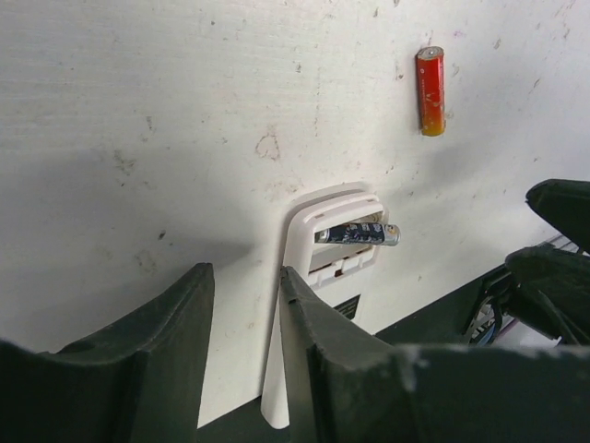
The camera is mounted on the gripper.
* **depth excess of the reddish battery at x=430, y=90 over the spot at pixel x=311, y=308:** 8.7 centimetres
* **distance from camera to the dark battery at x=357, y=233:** 17.6 centimetres
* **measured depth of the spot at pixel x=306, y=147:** 15.8 centimetres
